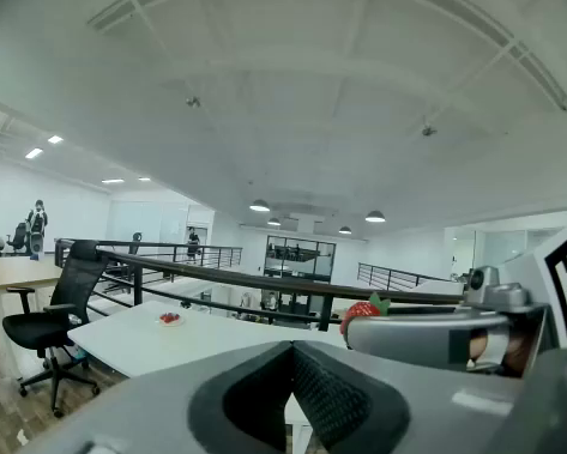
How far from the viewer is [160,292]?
1.134 meters

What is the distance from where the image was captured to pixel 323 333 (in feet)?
3.023

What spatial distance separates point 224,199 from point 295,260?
3951 millimetres

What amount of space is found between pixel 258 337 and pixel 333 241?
7.532 meters

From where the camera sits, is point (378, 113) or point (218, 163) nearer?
point (378, 113)

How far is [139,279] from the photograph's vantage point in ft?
3.809

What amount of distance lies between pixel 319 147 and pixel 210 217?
415.7 cm

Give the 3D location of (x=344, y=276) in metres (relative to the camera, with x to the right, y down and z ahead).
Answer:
(2.785, 2.194, 7.718)

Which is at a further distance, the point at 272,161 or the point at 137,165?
the point at 272,161

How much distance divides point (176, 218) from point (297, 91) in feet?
17.125

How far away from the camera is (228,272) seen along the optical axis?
1.112 metres

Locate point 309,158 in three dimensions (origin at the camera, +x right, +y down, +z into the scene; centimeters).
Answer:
(64.7, -173.2, 448.1)

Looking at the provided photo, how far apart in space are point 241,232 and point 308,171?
4.444m

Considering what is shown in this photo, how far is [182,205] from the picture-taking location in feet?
18.961

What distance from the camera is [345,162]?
4311 millimetres

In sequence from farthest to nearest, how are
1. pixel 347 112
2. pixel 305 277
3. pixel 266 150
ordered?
pixel 305 277 > pixel 266 150 > pixel 347 112

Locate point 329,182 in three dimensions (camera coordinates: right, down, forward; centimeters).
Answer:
(135.2, -135.7, 536.1)

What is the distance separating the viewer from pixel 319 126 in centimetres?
342.5

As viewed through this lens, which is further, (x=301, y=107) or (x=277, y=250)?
(x=277, y=250)

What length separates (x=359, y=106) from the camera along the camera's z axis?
273.3 cm

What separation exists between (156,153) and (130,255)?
243.4cm

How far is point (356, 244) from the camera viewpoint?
790.4cm

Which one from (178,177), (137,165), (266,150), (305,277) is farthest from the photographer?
(305,277)
